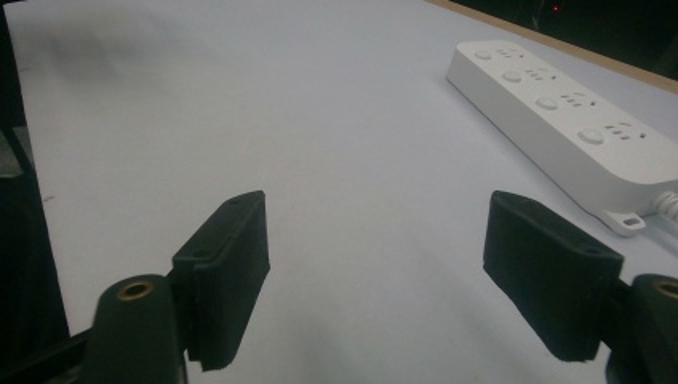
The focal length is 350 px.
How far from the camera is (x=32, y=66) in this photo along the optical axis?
317 millimetres

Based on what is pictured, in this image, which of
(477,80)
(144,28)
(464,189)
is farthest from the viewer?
(144,28)

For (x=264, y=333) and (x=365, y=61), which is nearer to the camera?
(x=264, y=333)

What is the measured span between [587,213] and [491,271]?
0.527ft

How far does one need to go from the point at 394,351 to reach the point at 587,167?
161mm

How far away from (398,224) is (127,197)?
16.2 centimetres

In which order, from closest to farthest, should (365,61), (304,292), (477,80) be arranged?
(304,292) < (477,80) < (365,61)

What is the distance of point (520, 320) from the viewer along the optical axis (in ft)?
0.536

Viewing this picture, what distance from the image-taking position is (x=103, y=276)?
16.7 cm

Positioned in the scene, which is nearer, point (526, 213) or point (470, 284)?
point (526, 213)

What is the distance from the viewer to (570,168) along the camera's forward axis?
0.219 metres

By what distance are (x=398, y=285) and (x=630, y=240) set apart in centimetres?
14.4

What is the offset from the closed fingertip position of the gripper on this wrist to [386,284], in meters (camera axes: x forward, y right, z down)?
(0.062, 0.015, 0.040)

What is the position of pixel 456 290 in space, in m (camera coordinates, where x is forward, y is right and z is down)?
(0.173, 0.059, 0.049)

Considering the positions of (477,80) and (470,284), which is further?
(477,80)

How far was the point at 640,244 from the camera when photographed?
199 millimetres

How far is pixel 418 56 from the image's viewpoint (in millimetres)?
375

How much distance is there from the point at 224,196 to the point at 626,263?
232 mm

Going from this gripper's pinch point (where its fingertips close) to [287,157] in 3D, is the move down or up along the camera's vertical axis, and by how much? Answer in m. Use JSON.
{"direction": "up", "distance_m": 0.030}

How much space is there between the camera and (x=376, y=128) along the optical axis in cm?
27.1

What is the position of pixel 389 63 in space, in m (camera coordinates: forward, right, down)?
(0.358, 0.052, -0.132)

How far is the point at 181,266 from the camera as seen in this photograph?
65 millimetres

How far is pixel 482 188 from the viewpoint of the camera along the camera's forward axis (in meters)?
0.228

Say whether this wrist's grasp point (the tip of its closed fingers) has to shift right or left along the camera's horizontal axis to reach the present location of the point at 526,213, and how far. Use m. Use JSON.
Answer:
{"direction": "right", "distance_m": 0.037}

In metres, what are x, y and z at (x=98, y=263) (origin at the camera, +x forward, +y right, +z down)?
(0.172, -0.120, 0.036)

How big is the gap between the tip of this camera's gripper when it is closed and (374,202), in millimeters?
103
